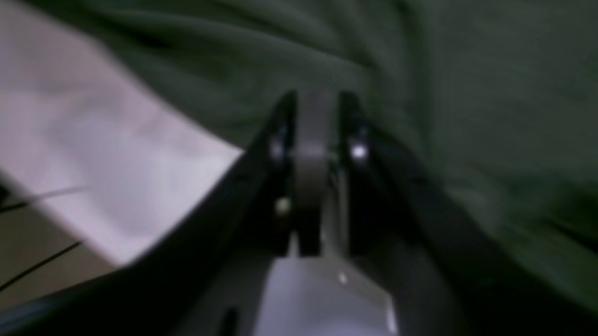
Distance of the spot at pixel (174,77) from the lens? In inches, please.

Its depth is about 9.1 inches.

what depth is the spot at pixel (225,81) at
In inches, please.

It's 8.8 inches away.

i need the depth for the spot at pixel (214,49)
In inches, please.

Depth: 8.9 inches.

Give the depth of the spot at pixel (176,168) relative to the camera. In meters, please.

Close to 0.231 meters.

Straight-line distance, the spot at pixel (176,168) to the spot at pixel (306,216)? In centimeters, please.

Around 15.5 centimeters.

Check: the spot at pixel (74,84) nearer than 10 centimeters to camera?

no

